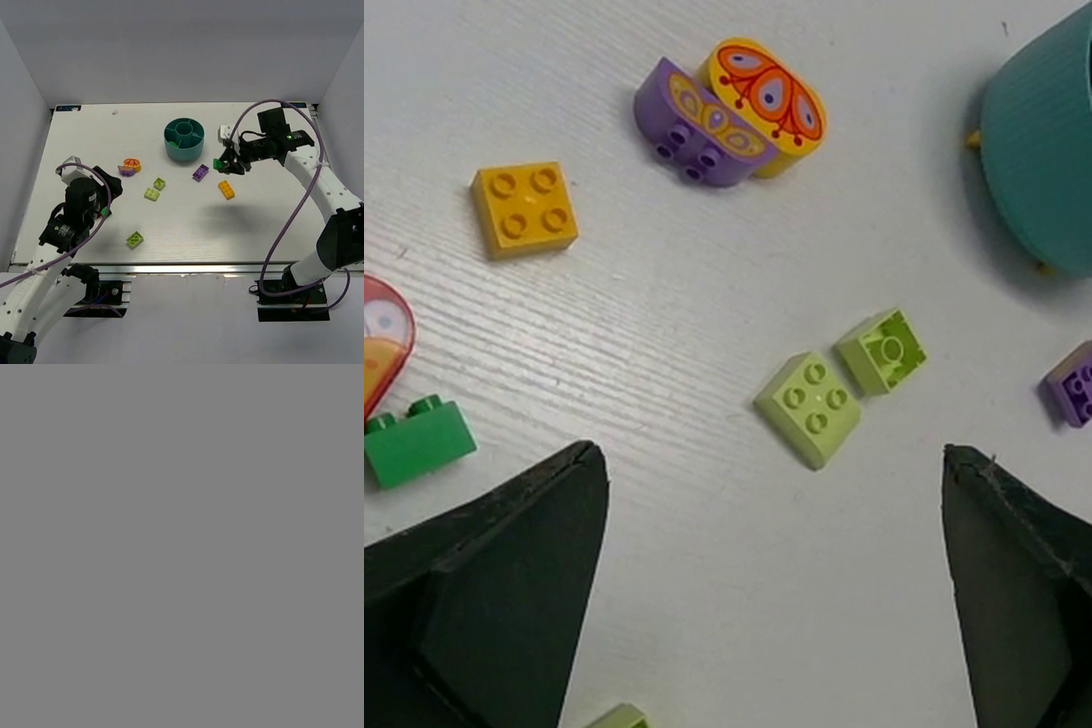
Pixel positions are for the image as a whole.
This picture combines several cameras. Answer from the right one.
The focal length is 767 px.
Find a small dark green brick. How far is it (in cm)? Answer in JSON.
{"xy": [415, 441], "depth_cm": 25.6}
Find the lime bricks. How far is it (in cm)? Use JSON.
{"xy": [810, 408], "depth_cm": 35.1}
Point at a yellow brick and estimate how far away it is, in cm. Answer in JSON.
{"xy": [526, 205], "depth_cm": 29.6}
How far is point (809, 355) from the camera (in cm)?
35.5
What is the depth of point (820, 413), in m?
0.349
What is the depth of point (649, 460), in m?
0.328
